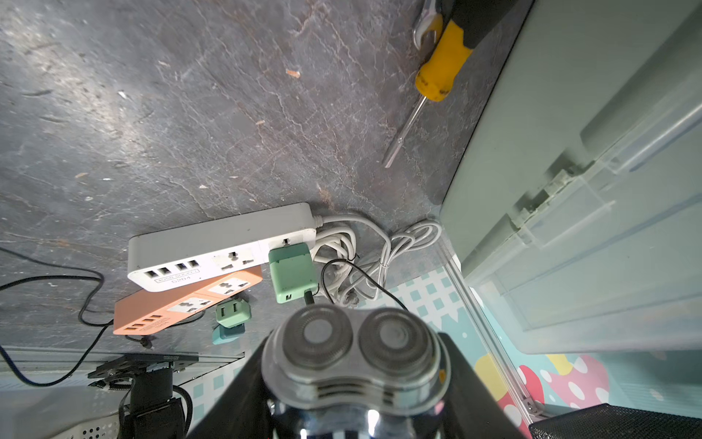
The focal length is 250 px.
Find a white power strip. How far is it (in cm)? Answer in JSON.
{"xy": [178, 256], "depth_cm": 20.7}
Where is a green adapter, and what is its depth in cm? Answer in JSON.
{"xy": [293, 275], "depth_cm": 24.0}
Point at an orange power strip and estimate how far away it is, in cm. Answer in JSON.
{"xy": [147, 311], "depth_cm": 26.1}
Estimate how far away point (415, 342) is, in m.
0.067
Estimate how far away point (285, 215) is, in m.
0.247
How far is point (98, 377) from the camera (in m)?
0.410
